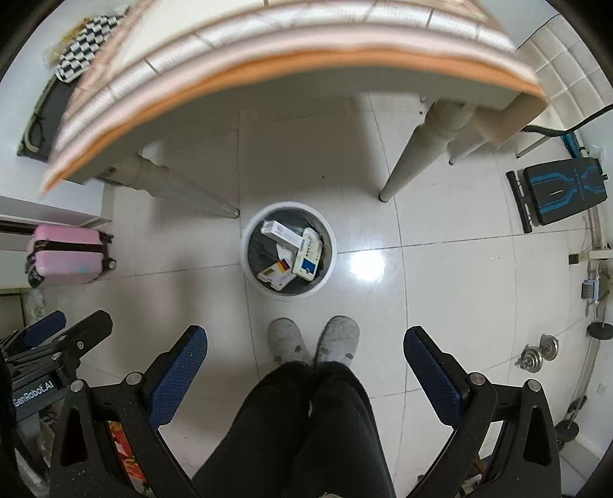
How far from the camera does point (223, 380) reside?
864 millimetres

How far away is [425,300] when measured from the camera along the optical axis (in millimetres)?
788

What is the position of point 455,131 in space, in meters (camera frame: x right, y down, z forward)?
(0.251, -0.214, 0.286)

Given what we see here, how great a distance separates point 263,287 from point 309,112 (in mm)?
741

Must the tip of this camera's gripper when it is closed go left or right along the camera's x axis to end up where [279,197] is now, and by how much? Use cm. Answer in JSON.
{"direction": "left", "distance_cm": 9.1}

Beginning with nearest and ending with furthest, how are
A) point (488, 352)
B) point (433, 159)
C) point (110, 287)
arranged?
1. point (433, 159)
2. point (488, 352)
3. point (110, 287)

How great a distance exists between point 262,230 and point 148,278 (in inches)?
27.12

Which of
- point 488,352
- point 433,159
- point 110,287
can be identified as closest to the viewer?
point 433,159

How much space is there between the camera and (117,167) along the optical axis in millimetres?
273

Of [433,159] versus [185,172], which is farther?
[185,172]

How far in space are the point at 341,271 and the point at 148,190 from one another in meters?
0.648

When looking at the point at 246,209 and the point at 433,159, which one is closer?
the point at 433,159

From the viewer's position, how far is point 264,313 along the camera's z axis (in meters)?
0.848

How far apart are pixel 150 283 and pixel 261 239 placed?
65.6 centimetres

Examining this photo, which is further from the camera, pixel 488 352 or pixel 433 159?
pixel 488 352

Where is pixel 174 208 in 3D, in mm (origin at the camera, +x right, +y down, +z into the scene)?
(-561, -228, 904)

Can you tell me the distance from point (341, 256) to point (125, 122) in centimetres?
75.0

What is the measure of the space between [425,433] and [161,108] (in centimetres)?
130.4

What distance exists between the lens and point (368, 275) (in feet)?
2.667

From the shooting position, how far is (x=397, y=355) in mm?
794

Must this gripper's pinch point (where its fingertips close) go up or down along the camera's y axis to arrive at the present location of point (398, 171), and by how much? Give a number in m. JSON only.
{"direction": "up", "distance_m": 0.262}

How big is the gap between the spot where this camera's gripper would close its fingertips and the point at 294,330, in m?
0.706

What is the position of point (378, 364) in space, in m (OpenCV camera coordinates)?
(0.284, 0.387, 0.801)

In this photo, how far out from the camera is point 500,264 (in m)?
0.753

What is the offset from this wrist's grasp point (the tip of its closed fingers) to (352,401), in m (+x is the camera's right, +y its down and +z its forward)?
(0.104, 0.264, 0.306)

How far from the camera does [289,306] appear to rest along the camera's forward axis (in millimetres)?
839

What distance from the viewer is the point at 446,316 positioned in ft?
2.552
